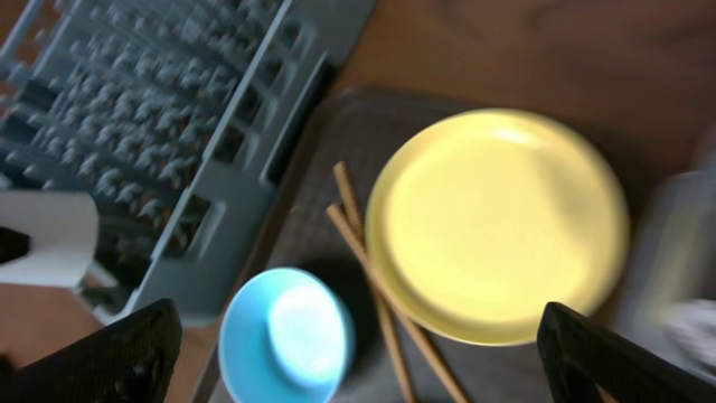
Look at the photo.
In this image, the depth of pixel (342,260) is roughly 342mm.
Taking pixel (356,363) as the reference, pixel (208,52) is farther away by 161mm.
Looking through the camera, pixel (198,81) is about 465mm away.
Pixel (342,260) and pixel (198,81) are 308mm apart.
